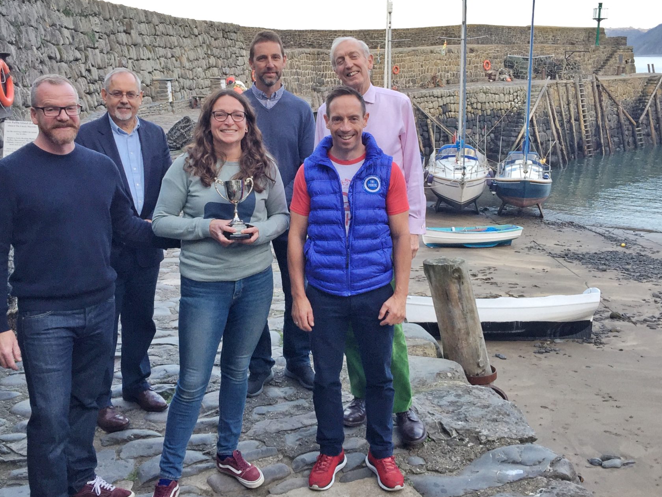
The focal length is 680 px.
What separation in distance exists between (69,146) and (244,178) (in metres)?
0.68

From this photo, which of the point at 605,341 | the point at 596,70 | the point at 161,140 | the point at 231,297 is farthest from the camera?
the point at 596,70

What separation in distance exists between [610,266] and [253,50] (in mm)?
12608

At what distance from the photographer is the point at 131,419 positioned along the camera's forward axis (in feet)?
11.4

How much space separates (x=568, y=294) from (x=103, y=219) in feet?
28.6

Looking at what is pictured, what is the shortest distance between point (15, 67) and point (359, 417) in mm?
8331

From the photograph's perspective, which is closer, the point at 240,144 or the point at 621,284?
the point at 240,144

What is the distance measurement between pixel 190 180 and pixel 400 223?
0.89 meters

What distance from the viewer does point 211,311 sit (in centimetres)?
270

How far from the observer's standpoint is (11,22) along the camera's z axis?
9.51 metres

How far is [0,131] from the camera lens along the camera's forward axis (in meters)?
7.95

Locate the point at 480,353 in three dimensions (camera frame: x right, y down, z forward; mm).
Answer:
(1111, 782, 5098)

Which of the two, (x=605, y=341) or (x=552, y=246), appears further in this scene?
(x=552, y=246)

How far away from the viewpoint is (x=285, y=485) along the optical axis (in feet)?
9.70

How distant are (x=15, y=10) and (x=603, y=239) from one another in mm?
14833

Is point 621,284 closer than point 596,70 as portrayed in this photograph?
Yes

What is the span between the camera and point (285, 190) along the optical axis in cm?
354

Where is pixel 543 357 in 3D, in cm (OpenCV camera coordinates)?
(247, 126, 796)

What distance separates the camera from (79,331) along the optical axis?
8.00 feet

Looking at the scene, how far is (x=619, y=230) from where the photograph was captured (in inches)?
794

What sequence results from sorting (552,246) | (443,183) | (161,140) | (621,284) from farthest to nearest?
(443,183) → (552,246) → (621,284) → (161,140)

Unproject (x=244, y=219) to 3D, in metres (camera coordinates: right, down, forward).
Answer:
(-0.35, -0.12, 2.79)

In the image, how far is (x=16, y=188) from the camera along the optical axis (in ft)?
7.46
